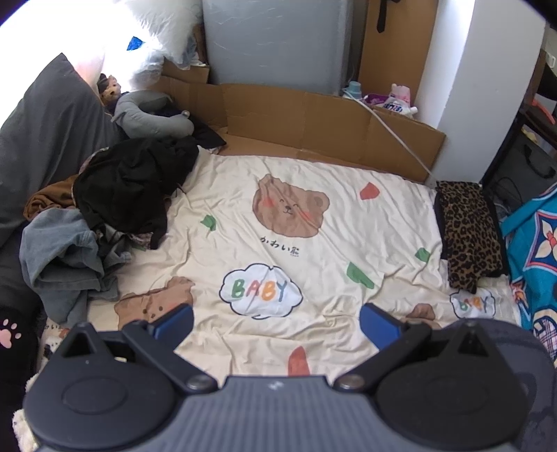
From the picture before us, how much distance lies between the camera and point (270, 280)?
0.569 m

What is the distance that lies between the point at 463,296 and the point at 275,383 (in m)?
0.691

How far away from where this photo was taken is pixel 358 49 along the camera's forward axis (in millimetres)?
771

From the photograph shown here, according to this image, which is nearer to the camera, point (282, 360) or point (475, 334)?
point (475, 334)

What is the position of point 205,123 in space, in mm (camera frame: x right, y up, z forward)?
(-275, 455, 921)

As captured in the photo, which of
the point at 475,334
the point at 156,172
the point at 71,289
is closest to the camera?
the point at 475,334

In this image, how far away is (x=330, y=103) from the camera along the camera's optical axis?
0.715m

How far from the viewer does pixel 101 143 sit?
2.055 ft

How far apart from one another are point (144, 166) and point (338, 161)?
0.622 metres

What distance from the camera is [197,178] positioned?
75.0 centimetres

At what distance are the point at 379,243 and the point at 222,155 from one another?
609 mm

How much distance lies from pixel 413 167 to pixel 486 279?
432mm

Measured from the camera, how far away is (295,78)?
0.723m

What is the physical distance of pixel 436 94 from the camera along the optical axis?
610mm

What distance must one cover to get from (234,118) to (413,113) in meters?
0.640

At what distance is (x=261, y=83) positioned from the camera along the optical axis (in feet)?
2.513

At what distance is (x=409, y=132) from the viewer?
654mm

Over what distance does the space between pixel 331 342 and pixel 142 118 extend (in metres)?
0.819

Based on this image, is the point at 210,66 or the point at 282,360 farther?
the point at 210,66

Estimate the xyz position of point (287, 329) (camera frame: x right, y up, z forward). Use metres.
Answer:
(0.024, -0.184, 0.499)

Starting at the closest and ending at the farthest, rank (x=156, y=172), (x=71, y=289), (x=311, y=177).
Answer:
1. (x=71, y=289)
2. (x=156, y=172)
3. (x=311, y=177)

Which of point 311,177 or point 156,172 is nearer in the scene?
point 156,172

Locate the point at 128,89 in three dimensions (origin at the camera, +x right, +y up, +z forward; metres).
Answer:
(-0.560, 0.570, 0.740)
